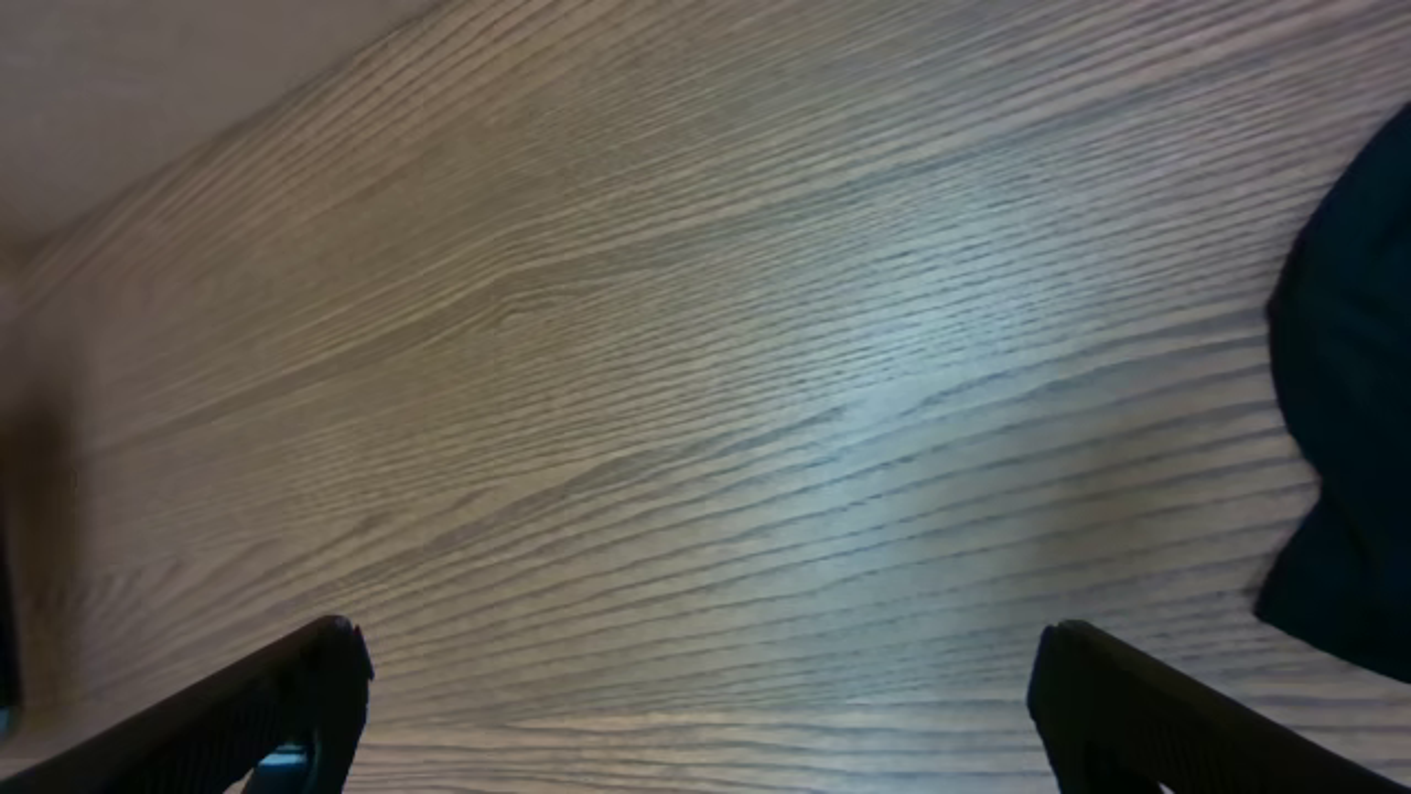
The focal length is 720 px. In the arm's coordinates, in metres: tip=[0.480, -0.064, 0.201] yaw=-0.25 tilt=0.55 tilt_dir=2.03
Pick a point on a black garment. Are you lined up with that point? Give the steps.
Black garment: at (1334, 596)
Spot straight below the gripper: (894, 473)
Gap right in the picture ≈ 0.141 m
Gap up in the picture ≈ -0.032 m
Picture right, in the arm's axes = (cos(yaw), sin(yaw)) = (cos(-0.25), sin(-0.25)) = (0.969, -0.247)
Picture up, in the arm's axes = (-sin(yaw), cos(yaw)) = (0.247, 0.969)
Move = gap right × picture right + gap up × picture up = 0.141 × (0.969, -0.247) + (-0.032) × (0.247, 0.969) = (0.129, -0.066) m
Goal = tip + move = (0.480, -0.064) + (0.129, -0.066) = (0.609, -0.130) m
Length of the move = √(0.129² + (-0.066)²) = 0.145 m
Lined up (within 0.02 m)? 0.145 ≥ 0.02, so no
